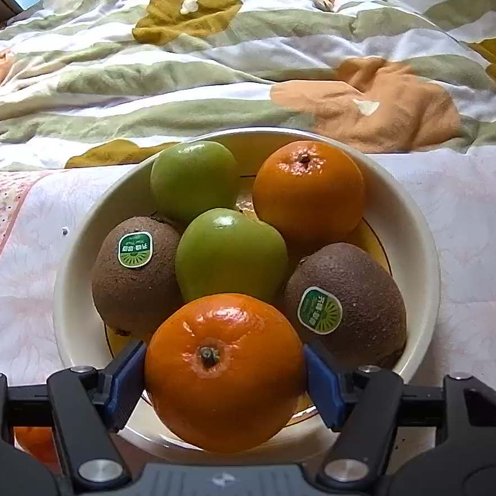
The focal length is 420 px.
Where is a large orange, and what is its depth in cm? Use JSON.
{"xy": [223, 365], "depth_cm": 11.4}
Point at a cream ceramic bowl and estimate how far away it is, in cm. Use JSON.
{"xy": [394, 218], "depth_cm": 21.6}
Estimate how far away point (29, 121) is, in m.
0.742
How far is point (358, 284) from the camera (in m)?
0.174
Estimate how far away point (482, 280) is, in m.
0.211
